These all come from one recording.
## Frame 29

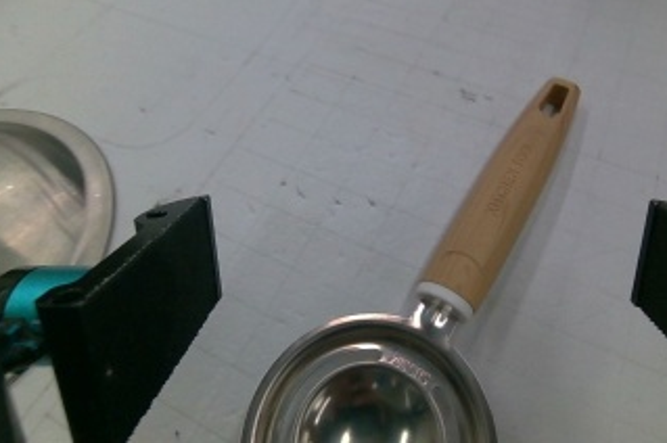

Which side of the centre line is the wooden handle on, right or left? right
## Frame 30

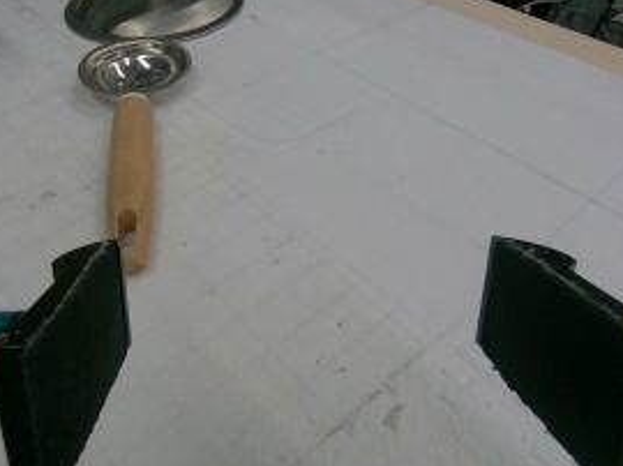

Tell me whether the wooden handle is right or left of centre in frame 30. left
